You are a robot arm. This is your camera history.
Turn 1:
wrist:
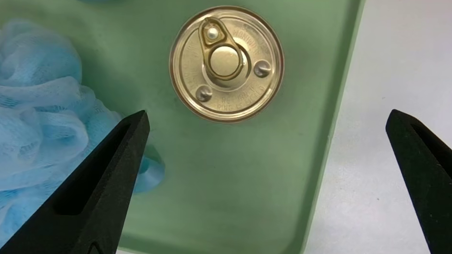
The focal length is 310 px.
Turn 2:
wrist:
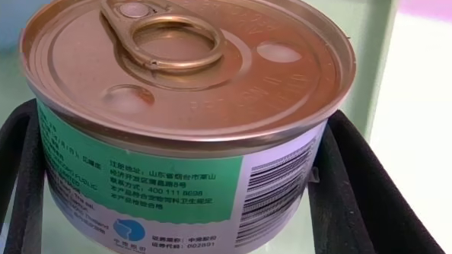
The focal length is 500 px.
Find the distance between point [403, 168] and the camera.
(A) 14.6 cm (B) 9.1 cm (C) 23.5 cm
(C)
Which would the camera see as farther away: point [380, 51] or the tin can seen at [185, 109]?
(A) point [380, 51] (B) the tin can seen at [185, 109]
(A)
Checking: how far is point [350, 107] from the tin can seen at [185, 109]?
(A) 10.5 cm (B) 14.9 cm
(B)
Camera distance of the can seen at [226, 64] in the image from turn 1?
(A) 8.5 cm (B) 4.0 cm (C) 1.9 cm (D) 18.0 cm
(D)
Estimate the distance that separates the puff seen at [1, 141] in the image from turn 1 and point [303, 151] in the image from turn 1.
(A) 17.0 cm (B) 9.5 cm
(A)
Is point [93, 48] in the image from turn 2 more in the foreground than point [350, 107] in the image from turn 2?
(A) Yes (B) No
(A)
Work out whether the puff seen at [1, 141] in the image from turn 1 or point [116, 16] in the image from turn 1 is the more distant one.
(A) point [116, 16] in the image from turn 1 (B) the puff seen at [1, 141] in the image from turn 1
(A)
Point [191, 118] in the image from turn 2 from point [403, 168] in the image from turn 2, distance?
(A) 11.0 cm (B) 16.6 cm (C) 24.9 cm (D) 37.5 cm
(B)
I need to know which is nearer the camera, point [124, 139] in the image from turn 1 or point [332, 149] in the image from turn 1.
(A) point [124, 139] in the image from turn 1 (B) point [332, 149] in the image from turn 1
(A)
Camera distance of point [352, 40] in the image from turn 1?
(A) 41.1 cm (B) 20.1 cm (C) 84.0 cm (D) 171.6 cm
(B)
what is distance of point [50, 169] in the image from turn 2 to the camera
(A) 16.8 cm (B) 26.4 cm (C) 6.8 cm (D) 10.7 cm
(D)
